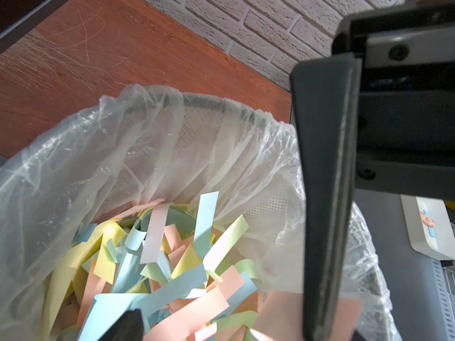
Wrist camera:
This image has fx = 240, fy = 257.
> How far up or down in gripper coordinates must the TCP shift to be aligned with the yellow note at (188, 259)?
Down: 0.086 m.
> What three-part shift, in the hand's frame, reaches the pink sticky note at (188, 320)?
Left: 0.036 m, down: 0.094 m, forward: 0.060 m.
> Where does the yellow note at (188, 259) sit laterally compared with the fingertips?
Left: 0.044 m.
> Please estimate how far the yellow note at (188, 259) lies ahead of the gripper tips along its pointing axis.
0.112 m.
